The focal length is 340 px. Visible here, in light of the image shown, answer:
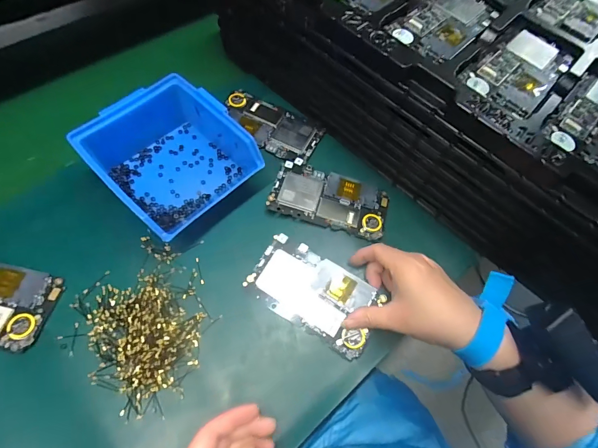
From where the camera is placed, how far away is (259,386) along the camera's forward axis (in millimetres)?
298

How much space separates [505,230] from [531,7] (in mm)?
237

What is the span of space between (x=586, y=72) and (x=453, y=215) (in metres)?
0.17

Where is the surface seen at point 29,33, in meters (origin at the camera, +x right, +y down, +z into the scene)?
(-0.371, -0.264, 0.492)

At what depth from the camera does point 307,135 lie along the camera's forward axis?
404 mm

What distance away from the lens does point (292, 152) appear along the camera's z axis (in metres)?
0.40

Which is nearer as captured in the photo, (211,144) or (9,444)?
(9,444)

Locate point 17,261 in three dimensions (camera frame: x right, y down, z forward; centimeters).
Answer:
(-26.2, 3.5, 33.4)

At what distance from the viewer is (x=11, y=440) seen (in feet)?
0.90

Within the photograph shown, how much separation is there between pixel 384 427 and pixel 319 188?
296 mm

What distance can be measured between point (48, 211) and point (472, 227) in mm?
439

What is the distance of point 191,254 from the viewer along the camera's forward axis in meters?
0.34

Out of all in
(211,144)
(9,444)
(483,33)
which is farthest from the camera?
(211,144)

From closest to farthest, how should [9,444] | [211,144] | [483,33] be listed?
[9,444] → [483,33] → [211,144]

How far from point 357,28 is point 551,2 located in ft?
0.75

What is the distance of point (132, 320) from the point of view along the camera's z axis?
0.31 m

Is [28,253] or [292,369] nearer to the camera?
[292,369]

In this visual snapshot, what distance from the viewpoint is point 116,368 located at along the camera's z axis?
0.30 metres

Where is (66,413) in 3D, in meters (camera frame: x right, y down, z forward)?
(-0.184, 0.151, 0.282)

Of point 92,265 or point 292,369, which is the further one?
point 92,265

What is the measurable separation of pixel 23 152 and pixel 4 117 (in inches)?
2.43

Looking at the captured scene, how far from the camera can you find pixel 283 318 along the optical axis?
31.9 centimetres

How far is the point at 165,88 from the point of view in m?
0.36
